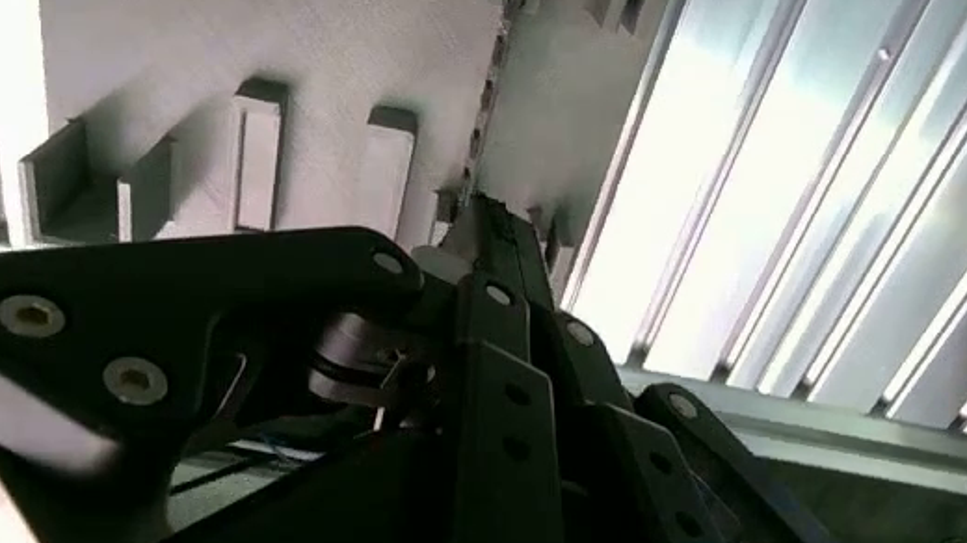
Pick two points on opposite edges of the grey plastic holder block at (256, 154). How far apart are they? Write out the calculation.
Actual size ~ 1.7 cm
Edges: (231, 153), (279, 155)
Size in the image = sqrt((279 - 231)**2 + (155 - 153)**2) = 48 px
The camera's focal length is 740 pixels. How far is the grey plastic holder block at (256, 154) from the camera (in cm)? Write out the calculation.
Depth = focal length * actual size / size in the image = 740 * 1.7 / 48 = 26.2 cm
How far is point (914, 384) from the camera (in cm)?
32.8
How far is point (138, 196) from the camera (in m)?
0.252
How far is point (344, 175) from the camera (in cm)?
27.9
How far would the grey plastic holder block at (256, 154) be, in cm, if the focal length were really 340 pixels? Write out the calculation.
Depth = focal length * actual size / size in the image = 340 * 1.7 / 48 = 12.0 cm
